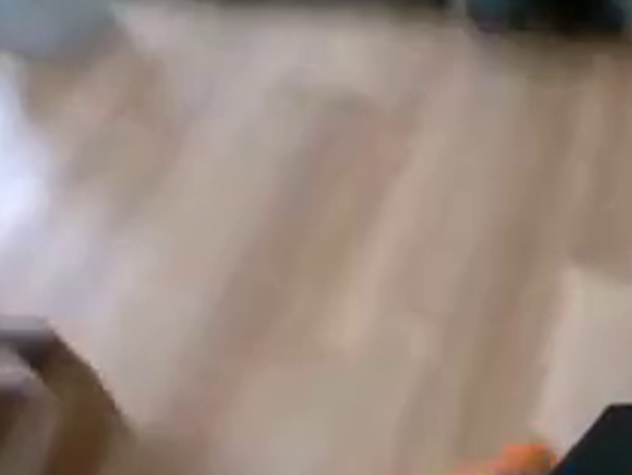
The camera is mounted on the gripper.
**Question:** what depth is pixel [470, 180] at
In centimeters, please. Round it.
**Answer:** 52 cm

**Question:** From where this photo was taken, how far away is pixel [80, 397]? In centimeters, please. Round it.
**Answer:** 43 cm

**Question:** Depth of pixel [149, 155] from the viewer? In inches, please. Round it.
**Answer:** 23 in

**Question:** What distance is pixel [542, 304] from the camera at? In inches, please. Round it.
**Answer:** 18 in

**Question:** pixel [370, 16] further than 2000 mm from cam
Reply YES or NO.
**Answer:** NO

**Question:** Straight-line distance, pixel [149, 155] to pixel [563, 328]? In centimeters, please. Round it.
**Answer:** 26 cm

